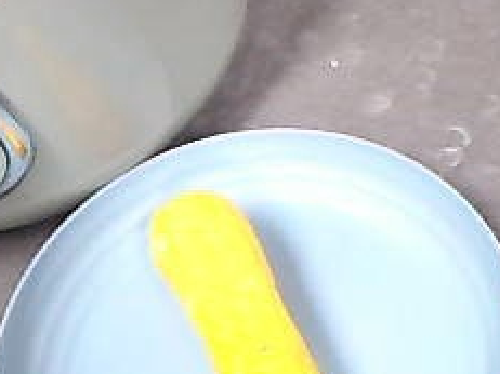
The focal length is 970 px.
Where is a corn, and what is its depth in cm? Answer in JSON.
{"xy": [208, 254], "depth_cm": 36.7}
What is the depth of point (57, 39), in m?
0.352
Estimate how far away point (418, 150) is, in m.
0.429
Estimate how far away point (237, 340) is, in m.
0.346
